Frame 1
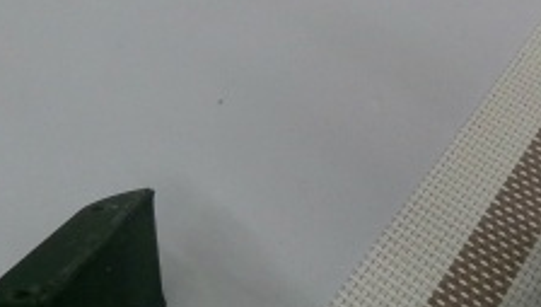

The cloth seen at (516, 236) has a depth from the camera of 4.0 in.
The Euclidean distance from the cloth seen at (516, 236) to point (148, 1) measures 4.3 in.
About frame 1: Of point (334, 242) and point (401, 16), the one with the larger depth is point (401, 16).
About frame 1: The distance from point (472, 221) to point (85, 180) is 3.3 in.
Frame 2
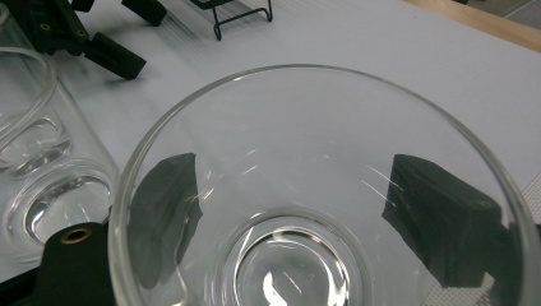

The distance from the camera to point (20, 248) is 5.7 in.
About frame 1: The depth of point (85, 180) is 4.6 in.
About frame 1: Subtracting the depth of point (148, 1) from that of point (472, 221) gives -1.6 in.
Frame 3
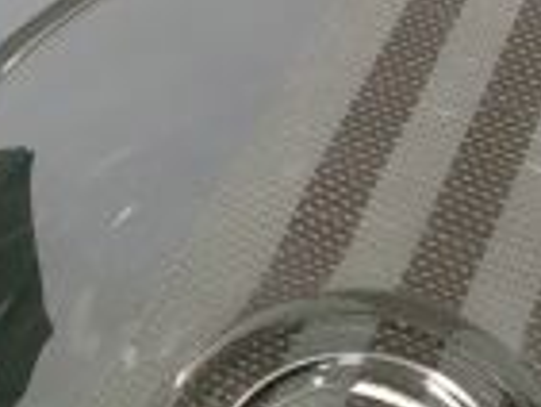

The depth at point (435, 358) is 5.0 in.
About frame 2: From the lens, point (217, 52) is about 10.5 in away.
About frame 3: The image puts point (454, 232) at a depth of 5.7 in.
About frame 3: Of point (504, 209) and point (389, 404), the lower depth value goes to point (389, 404).
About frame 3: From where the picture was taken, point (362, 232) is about 5.8 in away.
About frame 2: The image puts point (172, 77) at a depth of 9.6 in.
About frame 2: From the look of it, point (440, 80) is 8.9 in from the camera.
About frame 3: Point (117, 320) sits 5.4 in from the camera.
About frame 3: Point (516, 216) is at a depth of 5.8 in.
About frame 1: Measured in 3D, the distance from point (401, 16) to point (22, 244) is 4.1 in.
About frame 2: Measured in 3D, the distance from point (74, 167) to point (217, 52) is 6.2 in.
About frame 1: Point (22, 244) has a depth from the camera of 4.4 in.
